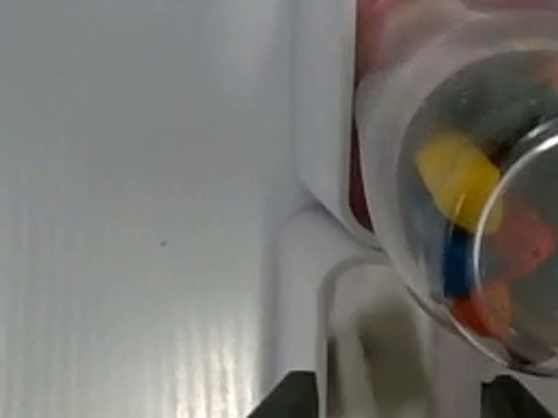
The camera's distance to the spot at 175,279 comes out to 9 inches.
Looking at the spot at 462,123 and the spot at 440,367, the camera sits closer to the spot at 462,123.
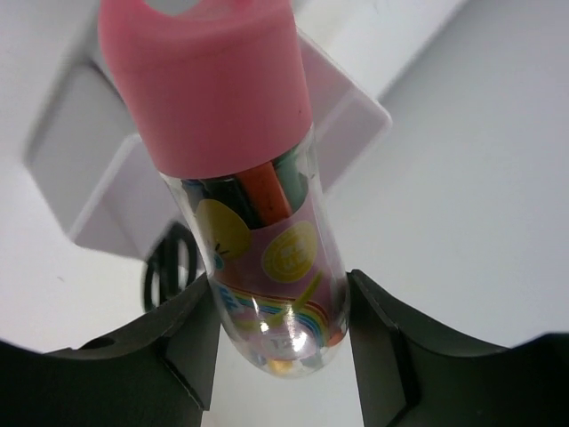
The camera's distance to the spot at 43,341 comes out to 17 inches.
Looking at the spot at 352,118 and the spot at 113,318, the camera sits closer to the spot at 352,118.
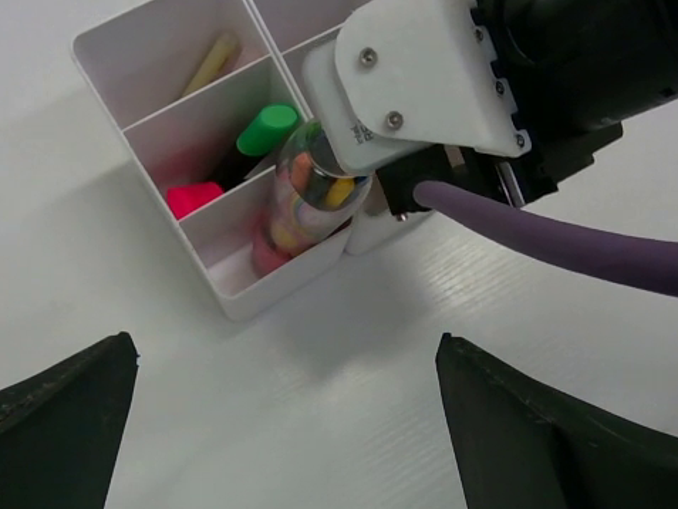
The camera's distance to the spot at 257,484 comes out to 13 inches.
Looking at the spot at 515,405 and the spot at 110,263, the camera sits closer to the spot at 515,405.
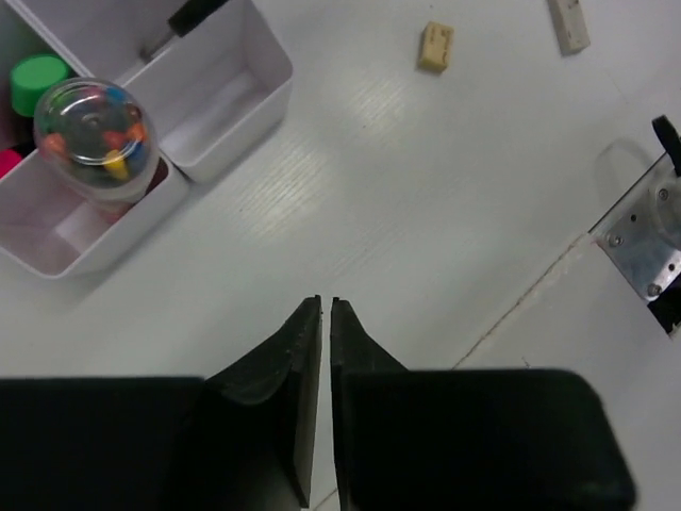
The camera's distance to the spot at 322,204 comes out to 13 inches.
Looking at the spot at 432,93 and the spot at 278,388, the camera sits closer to the spot at 278,388.
